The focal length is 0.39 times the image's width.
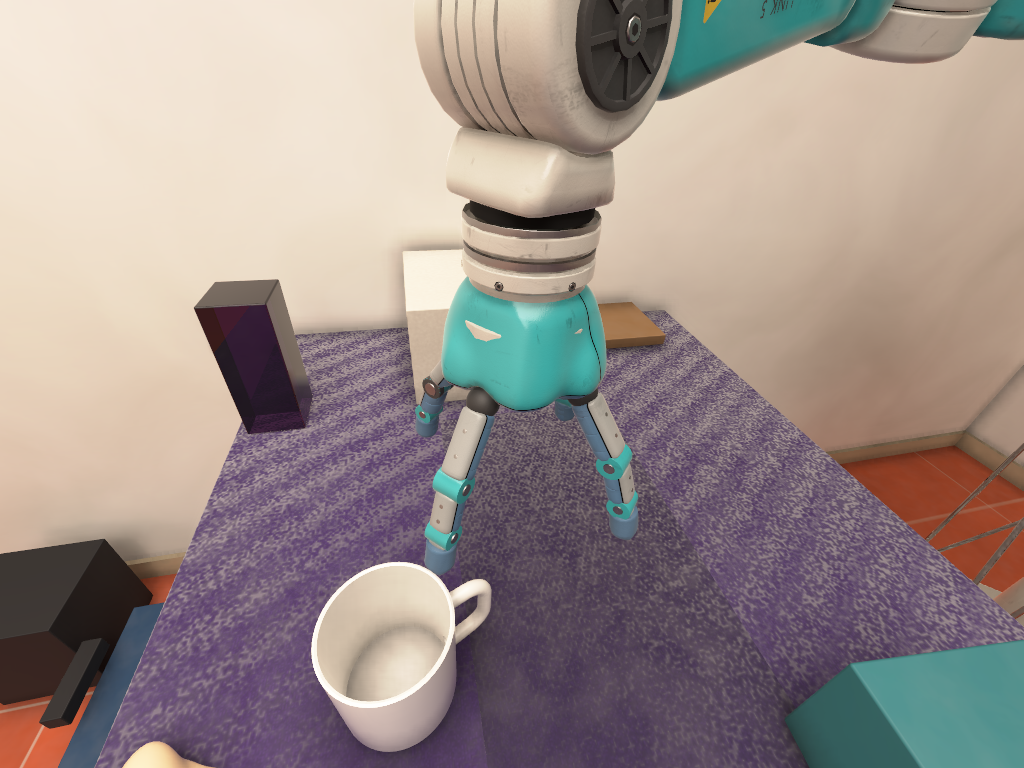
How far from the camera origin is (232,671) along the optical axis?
1.103 feet

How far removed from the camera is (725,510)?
1.591 feet

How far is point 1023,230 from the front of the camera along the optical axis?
1.010m

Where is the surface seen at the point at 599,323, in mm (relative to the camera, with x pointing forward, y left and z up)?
(200, -41, 28)

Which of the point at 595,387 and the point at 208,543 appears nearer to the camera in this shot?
the point at 595,387

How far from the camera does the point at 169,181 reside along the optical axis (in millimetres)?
593

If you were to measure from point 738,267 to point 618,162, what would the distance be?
36.7cm

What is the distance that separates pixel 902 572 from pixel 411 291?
0.633 m

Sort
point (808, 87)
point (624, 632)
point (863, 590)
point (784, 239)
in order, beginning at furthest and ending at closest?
1. point (784, 239)
2. point (808, 87)
3. point (863, 590)
4. point (624, 632)

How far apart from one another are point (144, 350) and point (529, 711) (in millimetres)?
807

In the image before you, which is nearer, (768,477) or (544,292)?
(544,292)

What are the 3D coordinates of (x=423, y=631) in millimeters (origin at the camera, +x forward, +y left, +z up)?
(361, 75, -209)

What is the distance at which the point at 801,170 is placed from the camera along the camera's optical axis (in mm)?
795

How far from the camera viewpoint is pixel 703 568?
42.4cm

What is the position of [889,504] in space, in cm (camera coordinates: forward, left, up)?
(129.8, -115.0, -36.7)

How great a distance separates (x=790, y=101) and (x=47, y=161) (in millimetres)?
1100

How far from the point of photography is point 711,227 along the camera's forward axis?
2.697 ft

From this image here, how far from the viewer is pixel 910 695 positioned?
25.4cm

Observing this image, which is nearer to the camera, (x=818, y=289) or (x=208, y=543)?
(x=208, y=543)

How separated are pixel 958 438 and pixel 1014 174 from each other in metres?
1.016

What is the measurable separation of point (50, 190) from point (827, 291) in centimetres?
140.9

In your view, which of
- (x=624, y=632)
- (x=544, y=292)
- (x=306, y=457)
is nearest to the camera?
(x=544, y=292)

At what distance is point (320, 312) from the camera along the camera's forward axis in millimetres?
748
